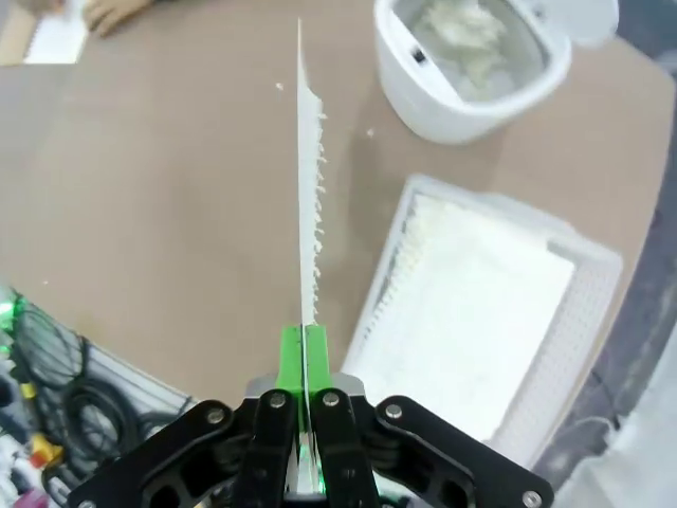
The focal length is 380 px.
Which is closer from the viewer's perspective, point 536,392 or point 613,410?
point 536,392

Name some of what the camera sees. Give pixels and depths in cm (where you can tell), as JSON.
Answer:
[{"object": "paper", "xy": [309, 201]}, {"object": "open white bin", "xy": [424, 100], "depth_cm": 24.8}]

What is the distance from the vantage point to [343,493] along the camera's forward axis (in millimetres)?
71

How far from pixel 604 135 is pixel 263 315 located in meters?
0.421

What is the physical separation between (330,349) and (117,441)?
54.1cm

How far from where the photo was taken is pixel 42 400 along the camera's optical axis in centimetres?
61.8

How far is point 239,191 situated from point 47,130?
32.6 centimetres

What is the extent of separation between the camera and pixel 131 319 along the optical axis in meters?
0.426

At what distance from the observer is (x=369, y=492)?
0.233 ft

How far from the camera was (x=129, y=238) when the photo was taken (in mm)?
410

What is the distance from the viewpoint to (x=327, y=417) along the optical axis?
0.097 metres

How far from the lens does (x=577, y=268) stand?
347mm

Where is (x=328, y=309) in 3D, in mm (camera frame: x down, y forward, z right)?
(47, 393, -11)

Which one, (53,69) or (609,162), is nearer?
(609,162)

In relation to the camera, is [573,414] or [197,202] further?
[573,414]

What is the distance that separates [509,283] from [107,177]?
1.546 feet

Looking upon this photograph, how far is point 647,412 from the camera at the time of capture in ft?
3.474

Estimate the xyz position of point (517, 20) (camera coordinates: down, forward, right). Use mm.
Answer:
(-185, 231, 136)
